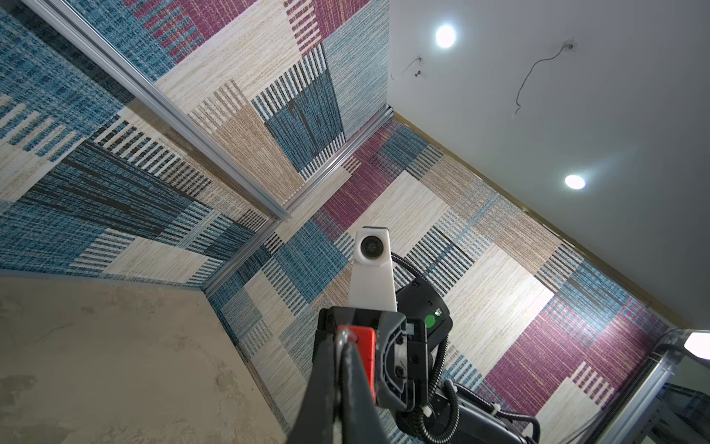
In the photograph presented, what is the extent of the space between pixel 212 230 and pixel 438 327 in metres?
0.695

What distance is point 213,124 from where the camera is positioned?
544mm

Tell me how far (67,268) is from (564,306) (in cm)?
122.0

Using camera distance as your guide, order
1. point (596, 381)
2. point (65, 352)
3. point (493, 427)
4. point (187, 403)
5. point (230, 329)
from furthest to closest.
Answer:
point (230, 329) → point (596, 381) → point (187, 403) → point (65, 352) → point (493, 427)

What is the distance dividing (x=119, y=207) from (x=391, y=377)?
0.620 meters

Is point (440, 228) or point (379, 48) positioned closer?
point (379, 48)

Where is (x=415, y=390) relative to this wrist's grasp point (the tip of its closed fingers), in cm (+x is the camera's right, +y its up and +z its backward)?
(6.6, -9.3, -12.3)

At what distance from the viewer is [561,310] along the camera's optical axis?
692mm

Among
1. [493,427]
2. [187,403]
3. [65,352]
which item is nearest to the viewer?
[493,427]

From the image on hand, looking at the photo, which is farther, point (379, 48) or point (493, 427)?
point (379, 48)

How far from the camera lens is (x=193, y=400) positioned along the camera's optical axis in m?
0.534

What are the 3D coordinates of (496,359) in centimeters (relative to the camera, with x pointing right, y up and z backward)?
(43.0, -37.4, -68.6)

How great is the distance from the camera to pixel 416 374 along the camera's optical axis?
0.719 ft

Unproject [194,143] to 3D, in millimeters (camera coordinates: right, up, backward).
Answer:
(-280, 127, -478)

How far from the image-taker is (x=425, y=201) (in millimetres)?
847

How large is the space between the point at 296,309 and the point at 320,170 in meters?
0.470

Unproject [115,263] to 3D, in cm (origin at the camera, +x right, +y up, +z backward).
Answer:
(-54.1, -11.2, -59.9)

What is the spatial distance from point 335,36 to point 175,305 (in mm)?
793

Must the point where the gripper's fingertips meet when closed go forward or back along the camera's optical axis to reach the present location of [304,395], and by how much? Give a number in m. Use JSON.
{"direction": "back", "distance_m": 0.025}

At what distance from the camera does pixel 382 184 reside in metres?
0.899

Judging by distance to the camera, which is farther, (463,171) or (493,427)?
(463,171)

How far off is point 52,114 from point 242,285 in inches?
26.11

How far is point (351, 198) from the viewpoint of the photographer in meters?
0.910

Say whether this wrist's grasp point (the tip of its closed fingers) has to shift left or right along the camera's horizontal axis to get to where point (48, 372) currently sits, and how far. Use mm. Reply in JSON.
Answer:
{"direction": "left", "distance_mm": 436}

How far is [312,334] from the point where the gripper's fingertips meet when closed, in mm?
784

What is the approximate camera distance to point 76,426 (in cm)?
35.4

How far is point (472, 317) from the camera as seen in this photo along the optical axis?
2.375 ft
